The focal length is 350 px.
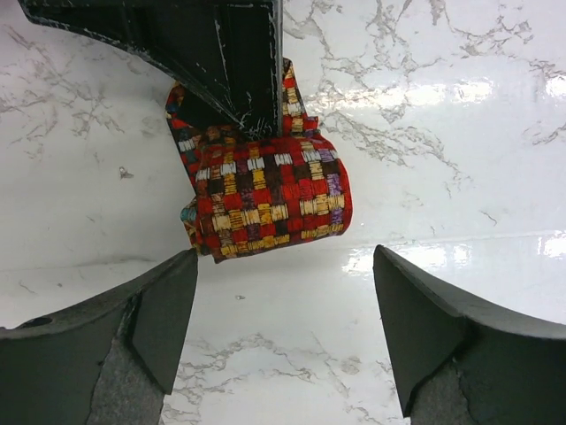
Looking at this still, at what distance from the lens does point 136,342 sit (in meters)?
0.09

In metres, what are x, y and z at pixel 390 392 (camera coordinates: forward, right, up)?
(0.229, 0.068, -0.118)

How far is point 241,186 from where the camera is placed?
14.5cm

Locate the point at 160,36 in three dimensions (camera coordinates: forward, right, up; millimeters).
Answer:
(150, -56, 77)

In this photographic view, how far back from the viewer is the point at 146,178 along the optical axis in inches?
8.19

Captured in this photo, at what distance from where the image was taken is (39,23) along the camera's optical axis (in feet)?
0.45

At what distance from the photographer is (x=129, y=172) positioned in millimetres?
207

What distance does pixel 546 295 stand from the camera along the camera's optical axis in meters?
0.22

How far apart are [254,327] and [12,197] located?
0.551 feet

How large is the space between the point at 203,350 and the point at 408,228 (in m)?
0.15

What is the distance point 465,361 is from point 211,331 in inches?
7.00

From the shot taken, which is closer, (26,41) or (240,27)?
(240,27)

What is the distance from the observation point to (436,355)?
8.7 centimetres

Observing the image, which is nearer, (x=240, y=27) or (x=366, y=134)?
(x=240, y=27)

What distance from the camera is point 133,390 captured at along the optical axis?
8.9 cm

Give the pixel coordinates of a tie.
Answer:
[266, 199]

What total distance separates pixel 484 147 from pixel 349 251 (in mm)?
102
